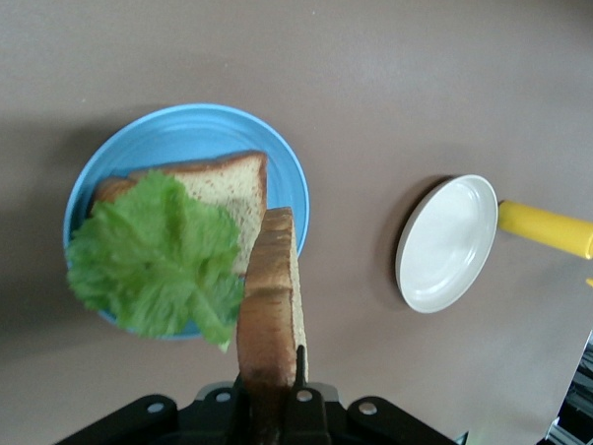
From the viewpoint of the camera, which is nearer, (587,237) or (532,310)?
(587,237)

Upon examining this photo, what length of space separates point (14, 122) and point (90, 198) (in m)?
0.065

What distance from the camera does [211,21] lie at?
292 mm

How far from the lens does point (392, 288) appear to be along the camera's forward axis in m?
0.523

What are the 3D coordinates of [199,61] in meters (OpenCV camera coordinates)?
(-0.076, -0.125, 0.296)

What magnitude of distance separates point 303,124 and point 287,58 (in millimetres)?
61

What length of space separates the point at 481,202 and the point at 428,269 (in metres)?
0.125

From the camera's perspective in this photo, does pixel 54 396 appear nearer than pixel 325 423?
No

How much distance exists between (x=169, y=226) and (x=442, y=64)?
359 millimetres

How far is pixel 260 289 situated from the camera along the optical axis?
138 millimetres

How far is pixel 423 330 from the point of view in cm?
60.1

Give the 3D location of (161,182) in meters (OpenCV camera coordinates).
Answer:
(-0.099, -0.029, 0.280)

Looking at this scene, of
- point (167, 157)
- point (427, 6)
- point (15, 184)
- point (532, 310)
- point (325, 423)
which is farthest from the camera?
point (532, 310)

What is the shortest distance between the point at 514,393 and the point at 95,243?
1.046 meters

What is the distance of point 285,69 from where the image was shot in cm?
33.7

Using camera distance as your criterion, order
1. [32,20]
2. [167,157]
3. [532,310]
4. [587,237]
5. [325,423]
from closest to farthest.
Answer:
[325,423] < [32,20] < [167,157] < [587,237] < [532,310]

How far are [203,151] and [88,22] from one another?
0.115m

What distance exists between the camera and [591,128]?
2.312 feet

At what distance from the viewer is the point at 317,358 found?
0.483 m

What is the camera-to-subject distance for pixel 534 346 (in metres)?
0.909

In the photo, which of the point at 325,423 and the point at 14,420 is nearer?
the point at 325,423

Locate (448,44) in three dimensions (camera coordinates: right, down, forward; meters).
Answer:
(0.175, -0.205, 0.436)

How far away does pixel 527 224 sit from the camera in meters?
0.570
